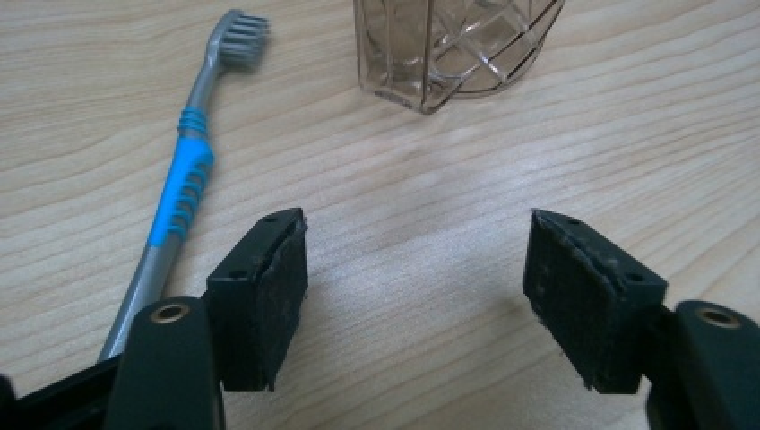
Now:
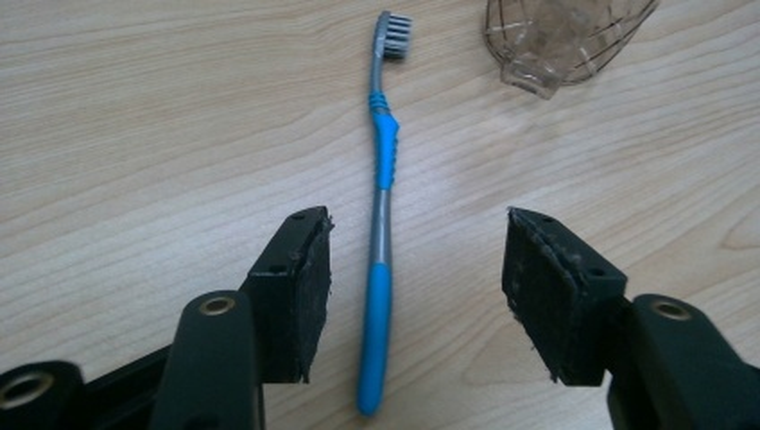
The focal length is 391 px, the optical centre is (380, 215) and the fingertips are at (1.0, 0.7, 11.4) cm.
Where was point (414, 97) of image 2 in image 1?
[258, 116]
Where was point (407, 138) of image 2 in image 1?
[233, 170]
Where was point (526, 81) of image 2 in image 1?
[400, 93]
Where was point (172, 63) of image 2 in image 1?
out of view
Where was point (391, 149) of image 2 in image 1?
[180, 187]
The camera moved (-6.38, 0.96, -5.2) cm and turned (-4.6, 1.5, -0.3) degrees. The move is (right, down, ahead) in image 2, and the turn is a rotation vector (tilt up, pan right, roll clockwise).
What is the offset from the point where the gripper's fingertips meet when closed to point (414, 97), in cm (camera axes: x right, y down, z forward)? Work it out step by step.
Match in image 1: (258, 116)
Lens distortion: small
With the camera's turn undone = (258, 116) rotated by (4.6, -1.5, 0.3) degrees = (244, 80)
Disparity in x = 244 - 414 = -170 px
Pixels from centre = 244 - 380 = -136 px
Depth = (focal length * move right - pixels from centre * move ahead) / disparity = (391 * (-6.38) - (-136) * (-5.2)) / (-170) = (-2494.58 - 707.2) / (-170) = -3201.78 / (-170) = 18.8 cm
Right of the camera = (x - centre x) * depth / focal length = (414 - 380) * 18.8 / 391 = 1.6 cm
Down from the camera = (y - centre y) * depth / focal length = (97 - 215) * 18.8 / 391 = -5.7 cm
From the fingertips = (right, down, depth) - fingertips = (1.6, -5.7, 18.8) - (1.0, 0.7, 11.4) = (0.6, -6.4, 7.4) cm
Between the fingers? no
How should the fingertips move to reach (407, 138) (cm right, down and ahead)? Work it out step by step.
Match in image 1: (233, 170)
Lens distortion: small
With the camera's turn undone = (233, 170) rotated by (4.6, -1.5, 0.3) degrees = (220, 136)
Disparity in x = 220 - 407 = -187 px
Pixels from centre = 220 - 380 = -160 px
Depth = (focal length * move right - pixels from centre * move ahead) / disparity = (391 * (-6.38) - (-160) * (-5.2)) / (-187) = (-2494.58 - 832) / (-187) = -3326.58 / (-187) = 17.8 cm
Right of the camera = (x - centre x) * depth / focal length = (407 - 380) * 17.8 / 391 = 1.2 cm
Down from the camera = (y - centre y) * depth / focal length = (138 - 215) * 17.8 / 391 = -3.5 cm
From the fingertips = (right, down, depth) - fingertips = (1.2, -3.5, 17.8) - (1.0, 0.7, 11.4) = (0.2, -4.2, 6.4) cm
Between the fingers? no
